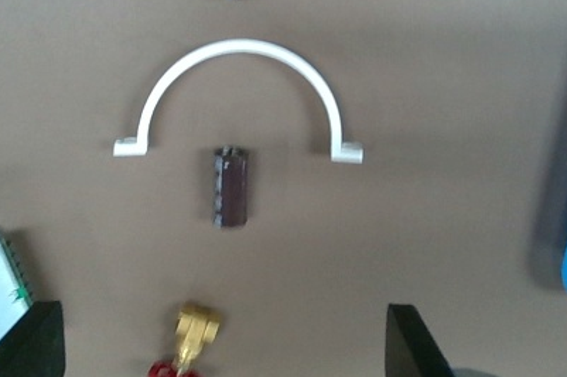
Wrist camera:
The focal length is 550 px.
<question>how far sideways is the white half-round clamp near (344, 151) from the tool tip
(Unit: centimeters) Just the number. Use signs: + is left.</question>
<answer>-7.8</answer>
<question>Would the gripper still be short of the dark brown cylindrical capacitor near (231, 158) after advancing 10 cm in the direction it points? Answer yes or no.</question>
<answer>yes</answer>
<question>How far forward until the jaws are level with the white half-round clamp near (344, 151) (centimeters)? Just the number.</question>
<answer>27.8</answer>
